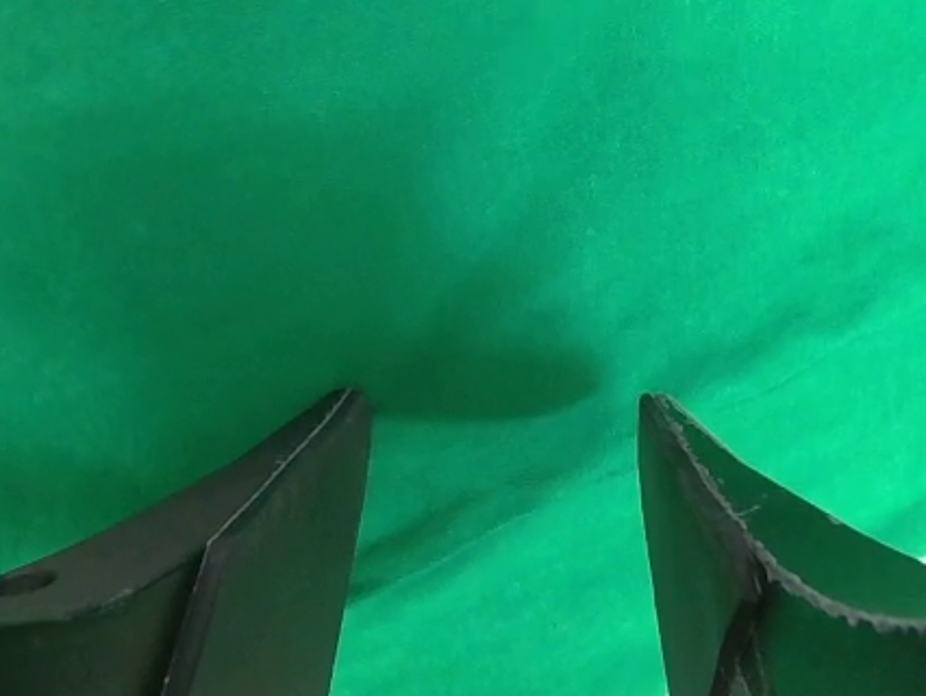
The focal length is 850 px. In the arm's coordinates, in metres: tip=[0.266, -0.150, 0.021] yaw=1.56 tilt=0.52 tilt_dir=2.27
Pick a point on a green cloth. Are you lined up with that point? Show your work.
Green cloth: pixel (772, 85)
Where the gripper would land: (471, 362)
Offset right in the image: about 0.060 m
Offset up in the image: about 0.047 m
Image right, in the arm's axes = (cos(yaw), sin(yaw)) = (cos(1.56), sin(1.56)) = (0.011, 1.000)
Image up, in the arm's axes = (-sin(yaw), cos(yaw)) = (-1.000, 0.011)
Move = offset right * image right + offset up * image up = 0.060 * (0.011, 1.000) + 0.047 * (-1.000, 0.011) = (-0.046, 0.061) m
Target = tip + move = (0.266, -0.150) + (-0.046, 0.061) = (0.220, -0.089) m
Distance to move = sqrt((-0.046)^2 + 0.061^2) = 0.076 m
Lined up (within 0.02 m)? 0.076 >= 0.02, so no
